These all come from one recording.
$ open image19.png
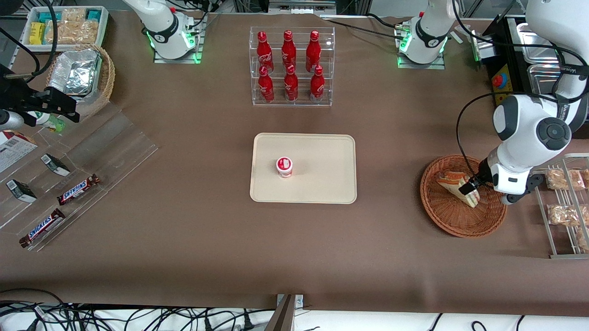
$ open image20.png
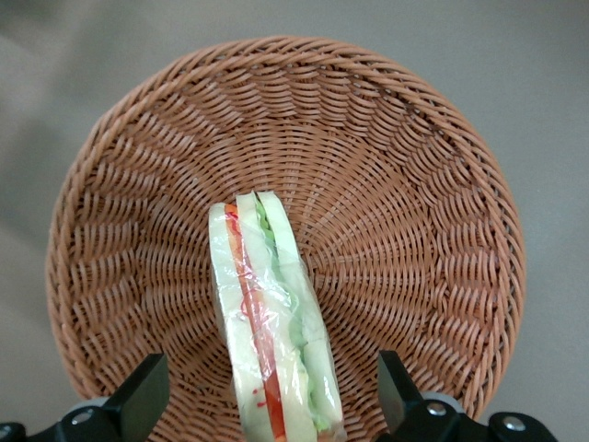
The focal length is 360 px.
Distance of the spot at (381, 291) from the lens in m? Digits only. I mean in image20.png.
0.258

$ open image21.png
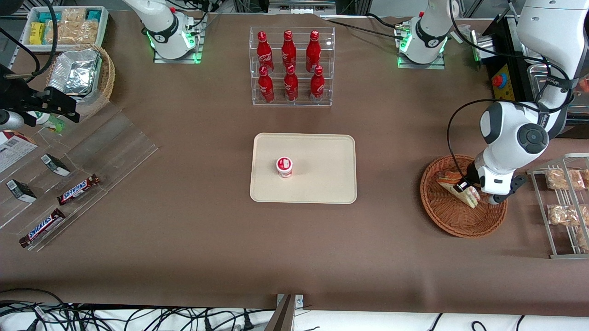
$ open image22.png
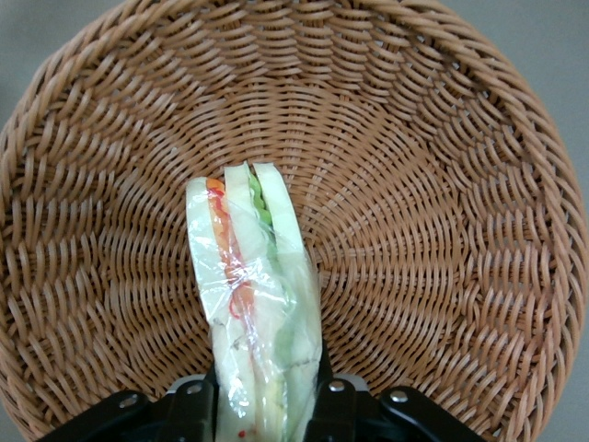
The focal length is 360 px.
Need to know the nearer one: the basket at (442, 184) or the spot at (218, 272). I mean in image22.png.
spot at (218, 272)

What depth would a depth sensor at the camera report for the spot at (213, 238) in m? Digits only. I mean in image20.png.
0.213

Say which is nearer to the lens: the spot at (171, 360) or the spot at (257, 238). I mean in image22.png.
spot at (257, 238)

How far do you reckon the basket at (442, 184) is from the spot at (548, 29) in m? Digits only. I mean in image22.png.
0.117

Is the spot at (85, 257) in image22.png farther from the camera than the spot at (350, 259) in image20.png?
no

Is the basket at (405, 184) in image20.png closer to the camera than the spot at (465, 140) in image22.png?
no

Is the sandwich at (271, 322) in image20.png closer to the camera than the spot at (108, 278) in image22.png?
yes

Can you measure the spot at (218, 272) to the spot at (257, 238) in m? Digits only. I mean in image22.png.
0.022

